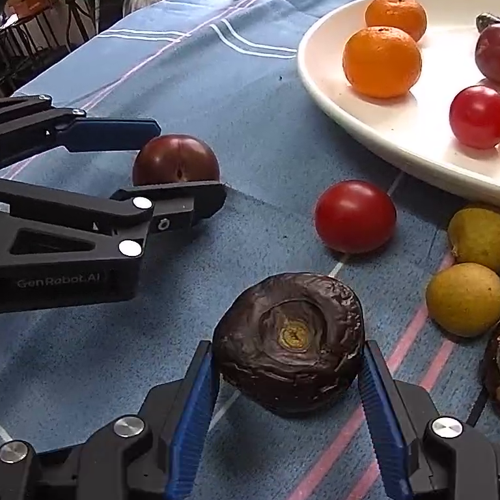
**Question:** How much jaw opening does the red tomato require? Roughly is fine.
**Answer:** Approx. 31mm

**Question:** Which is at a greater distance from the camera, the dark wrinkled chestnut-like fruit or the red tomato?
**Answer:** The red tomato

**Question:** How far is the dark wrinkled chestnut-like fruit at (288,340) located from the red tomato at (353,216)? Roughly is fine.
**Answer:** Approx. 54mm

